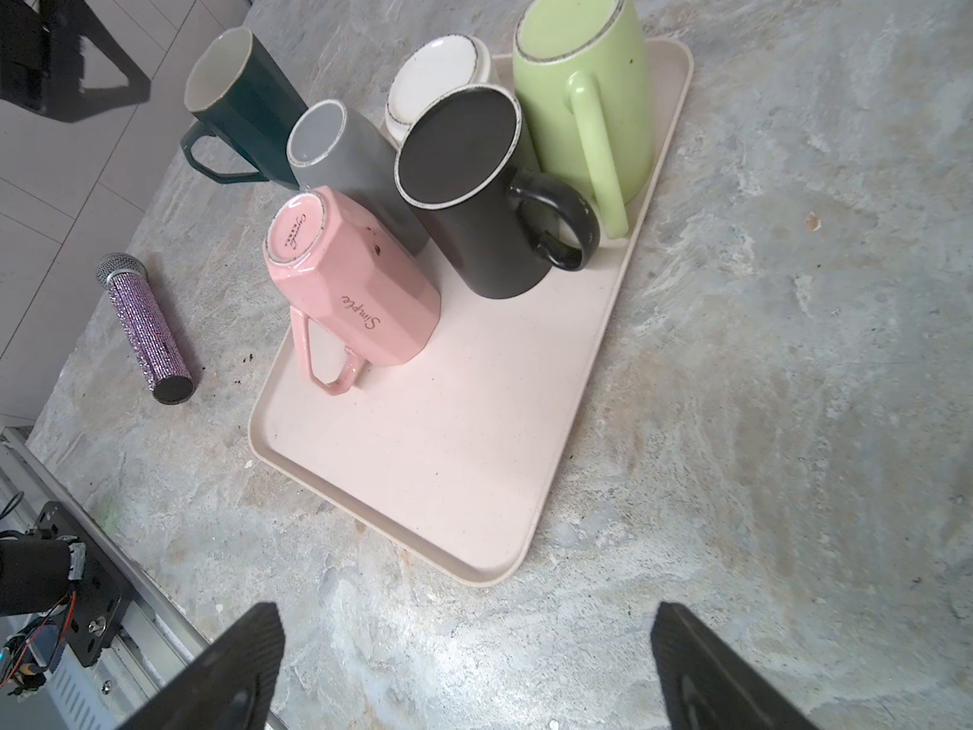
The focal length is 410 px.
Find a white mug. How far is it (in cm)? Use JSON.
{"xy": [438, 76], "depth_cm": 27.8}
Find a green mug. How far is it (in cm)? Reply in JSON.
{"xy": [584, 114], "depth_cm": 21.5}
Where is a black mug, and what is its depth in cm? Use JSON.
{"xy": [470, 189], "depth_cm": 21.9}
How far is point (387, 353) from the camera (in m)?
0.311
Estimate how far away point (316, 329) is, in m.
0.377
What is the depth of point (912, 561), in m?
0.184
